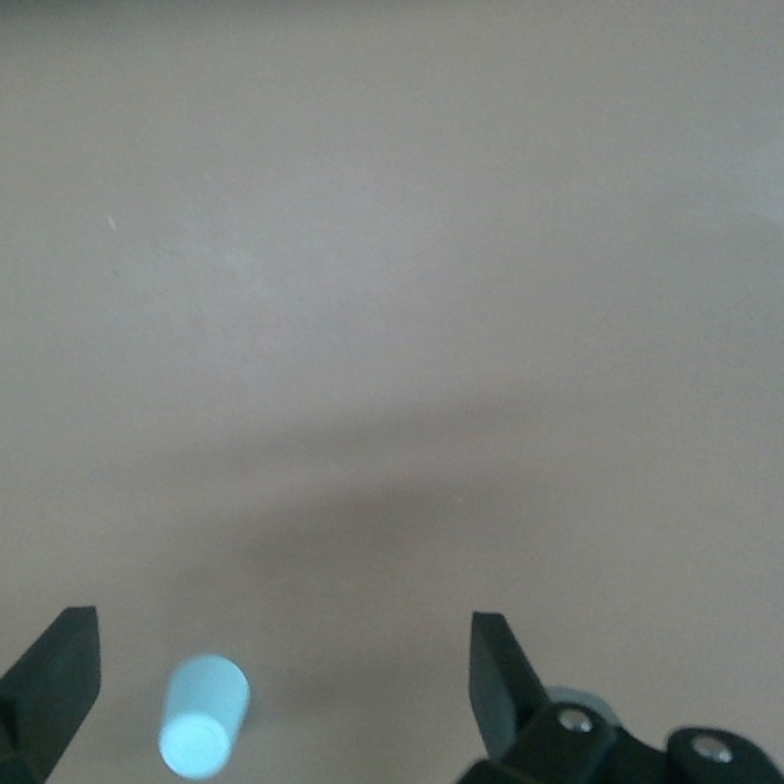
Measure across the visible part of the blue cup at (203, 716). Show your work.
Real size ≈ 7.1 cm
Opposite edges: (163, 703), (239, 729)
Size in the image = √((239 − 163)² + (729 − 703)²) = 80 px
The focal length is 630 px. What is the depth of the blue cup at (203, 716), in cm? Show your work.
Depth = focal length × real size ÷ size in the image = 630 × 7.1 ÷ 80 = 55.9 cm
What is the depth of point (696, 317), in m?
0.59
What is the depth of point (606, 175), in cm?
57.6
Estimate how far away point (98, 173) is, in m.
0.55
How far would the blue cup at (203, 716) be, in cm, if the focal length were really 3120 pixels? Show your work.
Depth = focal length × real size ÷ size in the image = 3120 × 7.1 ÷ 80 = 276.9 cm
